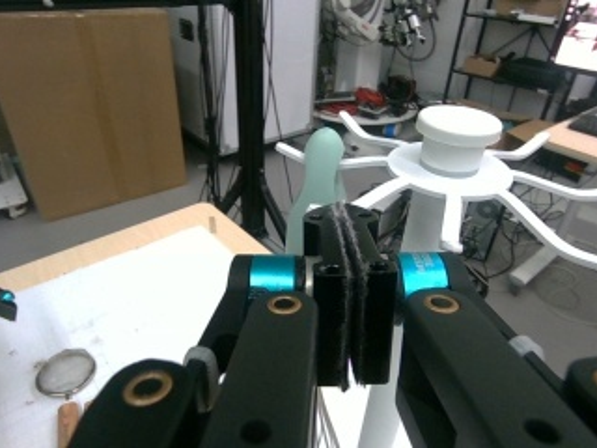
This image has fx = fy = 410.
The spot at 64,120 sits 1.76m from the camera.
The spot at 64,120 lies at a distance from the spot at 224,202 of about 0.82m.
The camera's distance to the spot at 329,284 comes out to 0.08m.
By my estimate, the spot at 191,342 is 0.58m from the camera.
The depth at the spot at 224,202 is 1.66m.
distance from the spot at 579,40 to the spot at 191,342 is roughly 1.69m
The spot at 579,40 sits 1.46m from the camera.
The spot at 485,62 lies at roughly 2.81m from the camera.
